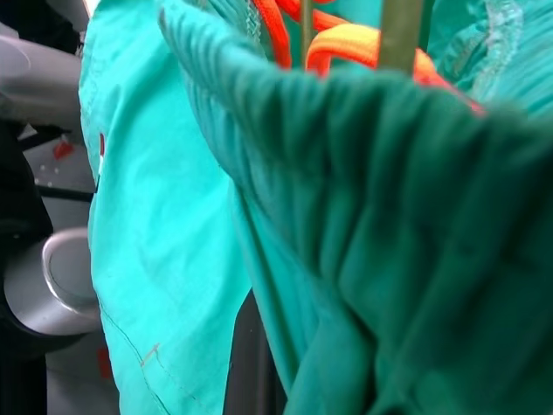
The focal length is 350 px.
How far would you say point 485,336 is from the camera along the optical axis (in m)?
0.063

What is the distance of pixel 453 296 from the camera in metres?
0.064

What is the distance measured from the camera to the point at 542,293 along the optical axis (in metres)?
0.060

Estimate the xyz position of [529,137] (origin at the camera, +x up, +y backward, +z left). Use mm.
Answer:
(11, -55, -41)

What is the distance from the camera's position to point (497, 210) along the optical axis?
61 millimetres

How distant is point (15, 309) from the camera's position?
29.0 cm

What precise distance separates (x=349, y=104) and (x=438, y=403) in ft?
0.191

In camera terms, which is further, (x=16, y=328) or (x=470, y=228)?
(x=16, y=328)

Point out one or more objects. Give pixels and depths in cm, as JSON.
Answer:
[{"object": "gathered waistband", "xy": [380, 172], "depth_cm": 6.6}]

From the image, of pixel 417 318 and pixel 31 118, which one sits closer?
pixel 417 318

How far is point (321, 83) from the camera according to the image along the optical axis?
0.214 feet

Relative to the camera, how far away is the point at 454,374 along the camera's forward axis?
2.52 inches

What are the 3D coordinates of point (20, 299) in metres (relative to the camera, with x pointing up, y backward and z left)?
(-0.078, -0.288, 0.217)

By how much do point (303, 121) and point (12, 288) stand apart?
33.0 cm

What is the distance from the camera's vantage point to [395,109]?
0.063 m
